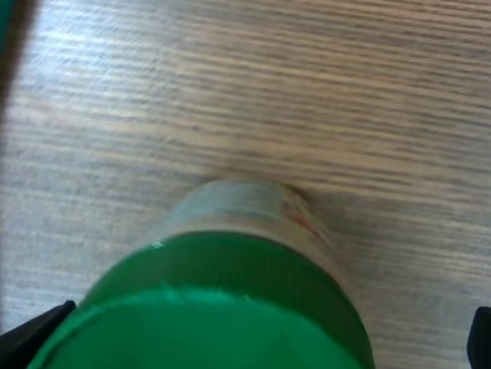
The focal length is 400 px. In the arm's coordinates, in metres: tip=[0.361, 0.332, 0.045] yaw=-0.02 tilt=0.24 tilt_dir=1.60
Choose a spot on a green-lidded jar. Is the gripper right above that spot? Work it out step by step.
Green-lidded jar: at (218, 320)
Spot straight below the gripper: (277, 246)
Error right in the image ≈ -0.008 m
Error up in the image ≈ 0.019 m (as if seen from straight overhead; perspective puts the point's pixel below the landing spot)
Image right, in the arm's axes = (cos(yaw), sin(yaw)) = (cos(-0.02), sin(-0.02)) = (1.000, -0.020)
Image up, in the arm's axes = (-sin(yaw), cos(yaw)) = (0.020, 1.000)
Move = error right × image right + error up × image up = -0.008 × (1.000, -0.020) + 0.019 × (0.020, 1.000) = (-0.008, 0.019) m
New position = tip + move = (0.361, 0.332) + (-0.008, 0.019) = (0.353, 0.351) m
Length of the move = √((-0.008)² + 0.019²) = 0.021 m
Lined up (within 0.02 m)? 0.021 ≥ 0.02, so no
